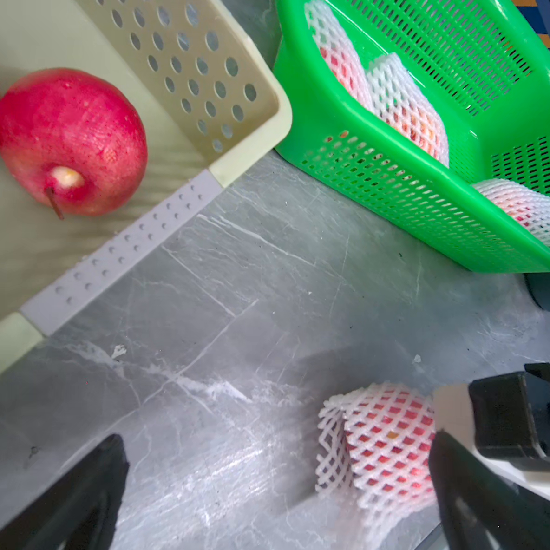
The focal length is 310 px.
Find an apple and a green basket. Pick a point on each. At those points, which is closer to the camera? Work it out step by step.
Apple: pixel (71, 128), depth: about 12.7 cm
Green basket: pixel (483, 68), depth: about 36.4 cm
Depths: 12.7 < 36.4
Answer: apple
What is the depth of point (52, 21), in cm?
18.7
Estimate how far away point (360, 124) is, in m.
0.16
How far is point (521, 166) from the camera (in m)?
0.38
